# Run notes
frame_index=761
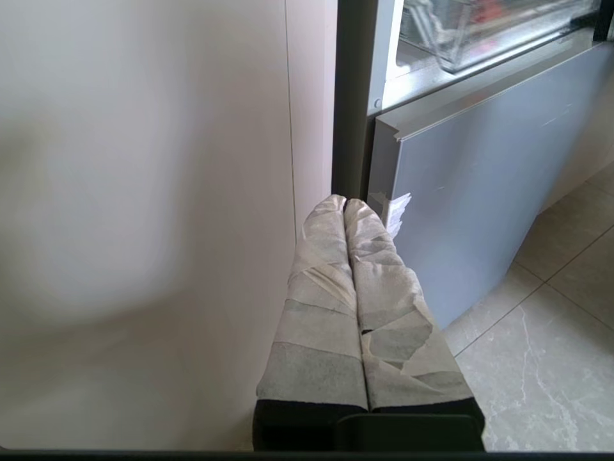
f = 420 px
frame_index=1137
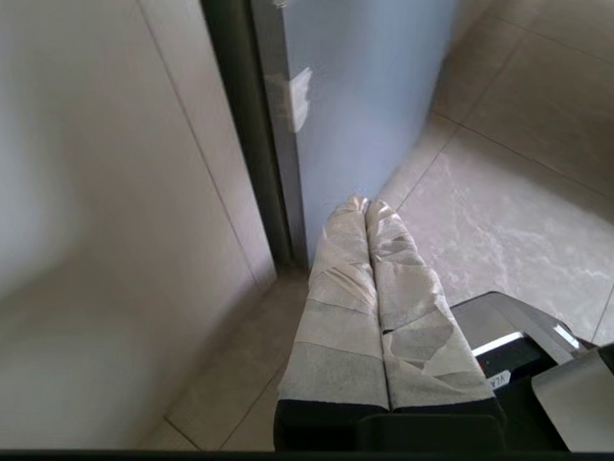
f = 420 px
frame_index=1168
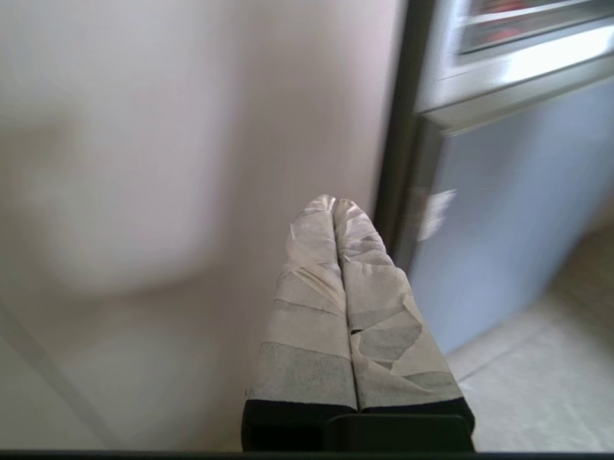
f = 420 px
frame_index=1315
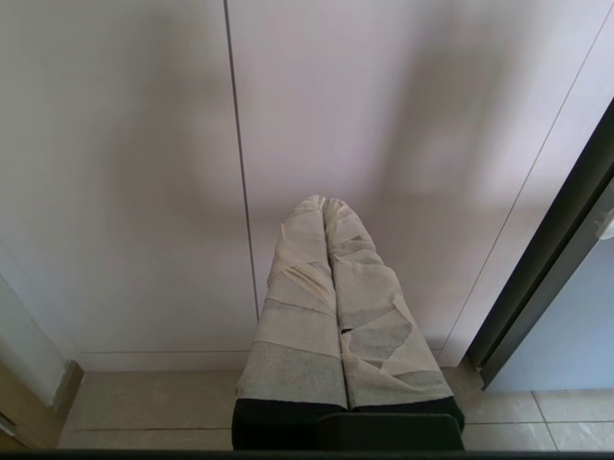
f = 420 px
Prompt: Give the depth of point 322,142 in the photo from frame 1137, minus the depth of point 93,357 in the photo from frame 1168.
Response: 10.8 centimeters

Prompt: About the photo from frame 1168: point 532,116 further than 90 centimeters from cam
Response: no

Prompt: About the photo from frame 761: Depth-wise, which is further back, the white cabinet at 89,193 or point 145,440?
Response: point 145,440

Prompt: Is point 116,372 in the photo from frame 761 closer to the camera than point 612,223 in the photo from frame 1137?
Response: yes

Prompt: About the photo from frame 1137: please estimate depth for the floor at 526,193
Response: around 125.2 centimeters

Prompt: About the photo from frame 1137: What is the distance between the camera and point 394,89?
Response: around 85.6 centimeters

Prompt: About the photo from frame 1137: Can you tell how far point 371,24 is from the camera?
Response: around 62.2 centimeters

